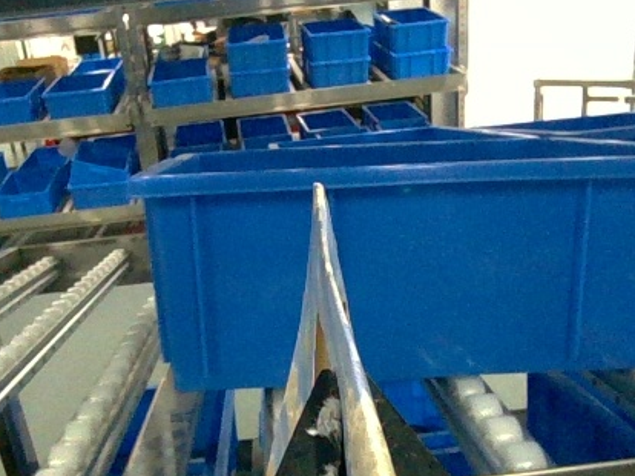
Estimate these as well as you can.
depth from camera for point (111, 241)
around 122.3 centimeters
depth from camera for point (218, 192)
around 45.9 centimeters
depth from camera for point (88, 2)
around 108.6 centimeters
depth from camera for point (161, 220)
around 46.7 centimeters
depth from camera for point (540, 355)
around 51.5 centimeters
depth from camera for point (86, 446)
around 46.6 centimeters
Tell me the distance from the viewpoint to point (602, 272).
around 50.2 centimeters
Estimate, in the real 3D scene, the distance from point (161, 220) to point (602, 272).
around 34.8 centimeters
